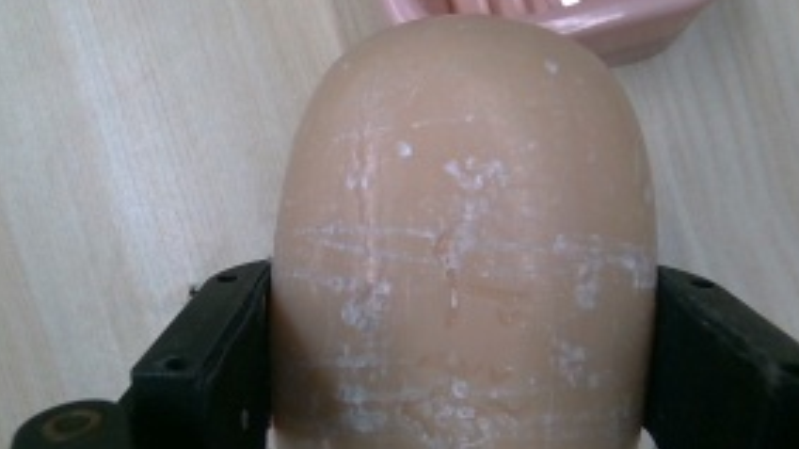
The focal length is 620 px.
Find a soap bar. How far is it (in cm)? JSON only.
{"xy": [464, 283], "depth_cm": 7.6}
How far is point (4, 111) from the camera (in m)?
0.17
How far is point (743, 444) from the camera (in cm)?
7.0
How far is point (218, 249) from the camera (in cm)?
17.1
